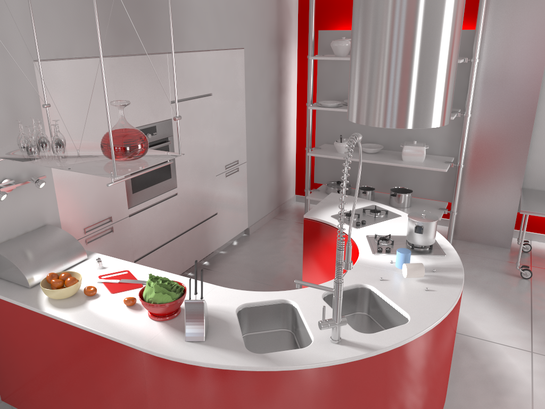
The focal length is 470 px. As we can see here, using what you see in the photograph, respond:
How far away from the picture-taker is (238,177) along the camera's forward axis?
16.4 ft

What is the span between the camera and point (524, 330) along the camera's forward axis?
367 centimetres

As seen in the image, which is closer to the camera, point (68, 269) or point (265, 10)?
point (68, 269)

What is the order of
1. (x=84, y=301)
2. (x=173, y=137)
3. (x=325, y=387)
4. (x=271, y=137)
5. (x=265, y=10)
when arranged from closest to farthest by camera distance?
(x=325, y=387) < (x=84, y=301) < (x=173, y=137) < (x=265, y=10) < (x=271, y=137)

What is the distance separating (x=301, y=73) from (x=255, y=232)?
2.09m

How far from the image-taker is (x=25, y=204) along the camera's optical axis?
2.80 meters

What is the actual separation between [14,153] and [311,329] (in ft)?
5.49

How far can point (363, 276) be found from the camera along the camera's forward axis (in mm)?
2678

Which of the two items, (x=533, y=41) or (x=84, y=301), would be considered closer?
(x=84, y=301)

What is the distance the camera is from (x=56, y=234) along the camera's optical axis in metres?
2.85

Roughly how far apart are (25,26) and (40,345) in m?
1.74

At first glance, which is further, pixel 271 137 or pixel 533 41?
pixel 271 137

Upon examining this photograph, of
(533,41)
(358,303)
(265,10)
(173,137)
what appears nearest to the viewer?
(358,303)

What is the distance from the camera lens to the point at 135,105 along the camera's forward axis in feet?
11.5

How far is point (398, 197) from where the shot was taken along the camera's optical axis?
5.01 meters

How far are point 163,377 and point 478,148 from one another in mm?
4052

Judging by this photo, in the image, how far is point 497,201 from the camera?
495 cm

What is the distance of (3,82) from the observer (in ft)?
8.43

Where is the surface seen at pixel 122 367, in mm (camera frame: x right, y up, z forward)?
(-697, -754, 2189)

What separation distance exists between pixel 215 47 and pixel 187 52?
43 centimetres

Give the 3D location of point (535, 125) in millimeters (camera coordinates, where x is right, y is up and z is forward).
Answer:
(2582, 777, 4640)

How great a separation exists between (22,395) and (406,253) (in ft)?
7.71

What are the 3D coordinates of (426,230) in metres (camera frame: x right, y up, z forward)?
(0.95, -0.16, 2.92)
